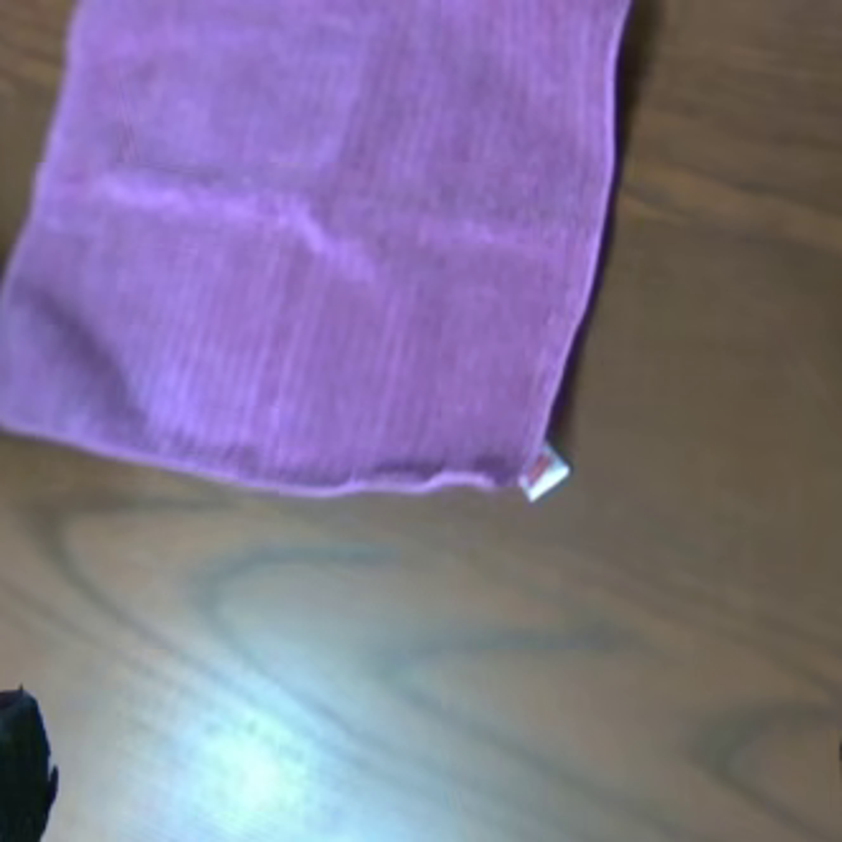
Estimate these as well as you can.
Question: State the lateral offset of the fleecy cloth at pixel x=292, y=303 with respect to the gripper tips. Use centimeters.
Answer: 7.0 left

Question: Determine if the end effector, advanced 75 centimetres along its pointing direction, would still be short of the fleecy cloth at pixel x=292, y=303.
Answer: nope

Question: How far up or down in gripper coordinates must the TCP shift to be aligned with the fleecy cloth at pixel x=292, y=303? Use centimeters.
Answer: 2.8 down

